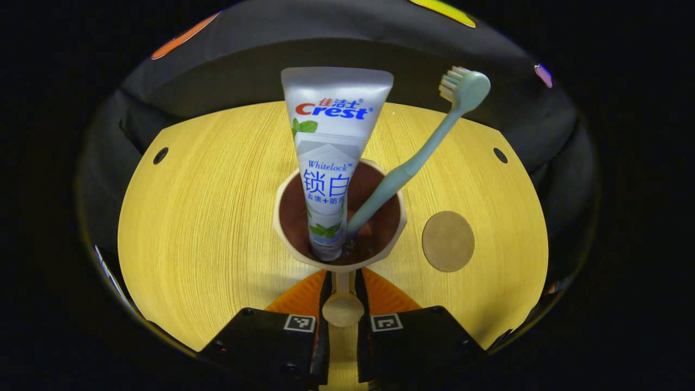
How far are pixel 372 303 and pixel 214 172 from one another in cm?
34.5

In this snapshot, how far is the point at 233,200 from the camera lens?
24.2cm

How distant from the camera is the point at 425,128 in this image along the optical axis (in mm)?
343

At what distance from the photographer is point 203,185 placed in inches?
9.66

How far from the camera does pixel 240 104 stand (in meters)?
0.31

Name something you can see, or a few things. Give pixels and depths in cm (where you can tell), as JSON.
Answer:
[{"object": "beige cup", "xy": [304, 255]}, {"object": "pale green toothbrush", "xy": [428, 146]}, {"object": "round brown coaster", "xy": [448, 241], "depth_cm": 23.4}, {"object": "white toothpaste tube", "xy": [331, 146]}, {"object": "yellow wooden desktop", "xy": [206, 217], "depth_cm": 22.2}]

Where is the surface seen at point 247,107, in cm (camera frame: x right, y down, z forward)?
(-25.7, -27.4, 33.7)

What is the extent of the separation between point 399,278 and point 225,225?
0.28m

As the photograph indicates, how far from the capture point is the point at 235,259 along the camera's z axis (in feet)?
0.67

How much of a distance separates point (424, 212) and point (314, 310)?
0.772 feet

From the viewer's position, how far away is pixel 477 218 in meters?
0.26

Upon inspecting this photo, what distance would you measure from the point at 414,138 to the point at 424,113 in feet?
0.42

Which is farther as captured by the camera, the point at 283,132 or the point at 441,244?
the point at 283,132

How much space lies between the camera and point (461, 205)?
0.886 ft

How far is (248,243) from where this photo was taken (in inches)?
8.52

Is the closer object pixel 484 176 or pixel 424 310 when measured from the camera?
pixel 424 310

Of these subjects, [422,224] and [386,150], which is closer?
[422,224]

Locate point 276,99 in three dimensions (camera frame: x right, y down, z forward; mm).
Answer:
(-163, -268, 321)
